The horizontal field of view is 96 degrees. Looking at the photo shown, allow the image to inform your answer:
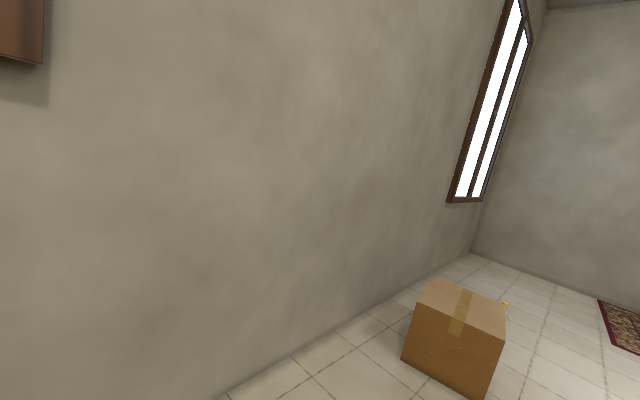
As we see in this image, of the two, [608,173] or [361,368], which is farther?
[608,173]

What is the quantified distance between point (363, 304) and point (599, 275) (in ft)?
8.788

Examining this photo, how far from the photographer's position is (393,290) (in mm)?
1907

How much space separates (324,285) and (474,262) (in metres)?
2.500

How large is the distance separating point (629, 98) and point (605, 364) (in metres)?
2.401

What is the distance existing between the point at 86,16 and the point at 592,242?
3.855 meters

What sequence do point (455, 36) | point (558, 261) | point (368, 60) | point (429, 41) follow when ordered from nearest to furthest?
point (368, 60)
point (429, 41)
point (455, 36)
point (558, 261)

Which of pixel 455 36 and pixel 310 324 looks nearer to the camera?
pixel 310 324

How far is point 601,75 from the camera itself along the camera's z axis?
8.964ft

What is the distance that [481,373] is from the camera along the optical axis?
3.757ft

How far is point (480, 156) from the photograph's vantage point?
8.284 ft

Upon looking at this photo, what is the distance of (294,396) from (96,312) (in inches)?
28.43

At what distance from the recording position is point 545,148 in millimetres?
3005

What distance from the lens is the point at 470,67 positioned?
1826 millimetres

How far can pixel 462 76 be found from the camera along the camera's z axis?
1.767 m

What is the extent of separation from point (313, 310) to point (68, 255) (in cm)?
90.5

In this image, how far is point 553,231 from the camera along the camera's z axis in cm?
296.8

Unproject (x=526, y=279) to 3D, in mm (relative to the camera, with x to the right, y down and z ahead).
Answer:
(2078, 800, 2905)

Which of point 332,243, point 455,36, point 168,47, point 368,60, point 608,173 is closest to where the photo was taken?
point 168,47

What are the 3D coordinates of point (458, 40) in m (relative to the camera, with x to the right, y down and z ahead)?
(0.757, -0.872, 1.578)

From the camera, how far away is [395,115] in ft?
4.259

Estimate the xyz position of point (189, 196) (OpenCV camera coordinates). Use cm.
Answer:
(-31.0, -0.8, 68.7)
